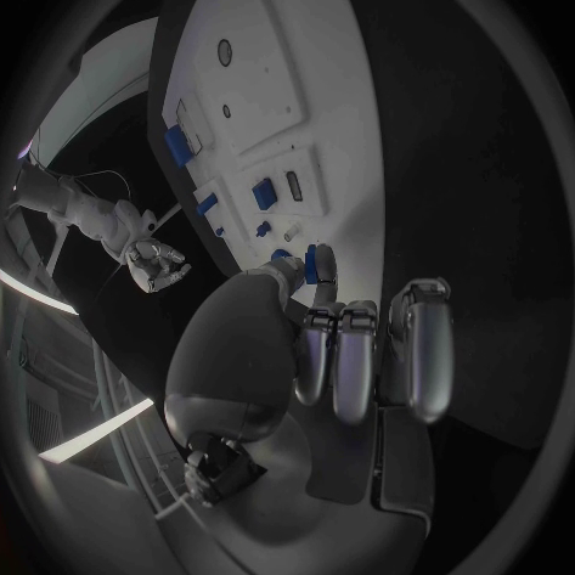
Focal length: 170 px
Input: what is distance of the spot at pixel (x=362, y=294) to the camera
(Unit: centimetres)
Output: 18.0 centimetres.
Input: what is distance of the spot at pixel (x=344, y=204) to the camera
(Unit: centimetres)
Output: 12.8 centimetres.
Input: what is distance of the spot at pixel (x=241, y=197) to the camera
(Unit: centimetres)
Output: 23.6 centimetres.
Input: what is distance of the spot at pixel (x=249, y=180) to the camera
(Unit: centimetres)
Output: 18.0 centimetres.
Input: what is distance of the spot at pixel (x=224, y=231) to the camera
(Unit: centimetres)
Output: 33.9 centimetres.
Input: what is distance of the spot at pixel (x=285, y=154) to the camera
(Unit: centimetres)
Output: 12.5 centimetres.
